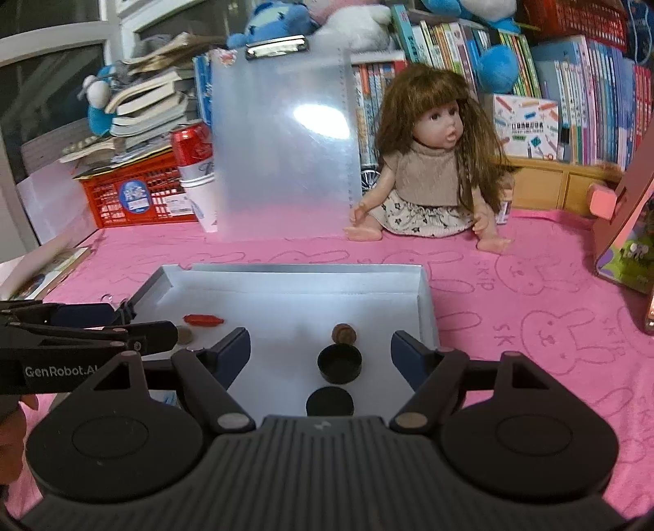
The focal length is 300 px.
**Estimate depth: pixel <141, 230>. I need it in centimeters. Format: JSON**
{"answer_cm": 56}

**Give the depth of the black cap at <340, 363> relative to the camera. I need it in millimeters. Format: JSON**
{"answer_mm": 226}

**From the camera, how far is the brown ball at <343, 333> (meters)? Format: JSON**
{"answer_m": 0.24}

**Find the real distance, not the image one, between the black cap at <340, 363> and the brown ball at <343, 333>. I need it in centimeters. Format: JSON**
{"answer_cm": 3}

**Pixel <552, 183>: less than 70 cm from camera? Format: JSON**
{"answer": true}

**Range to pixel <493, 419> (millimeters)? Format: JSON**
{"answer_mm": 52}

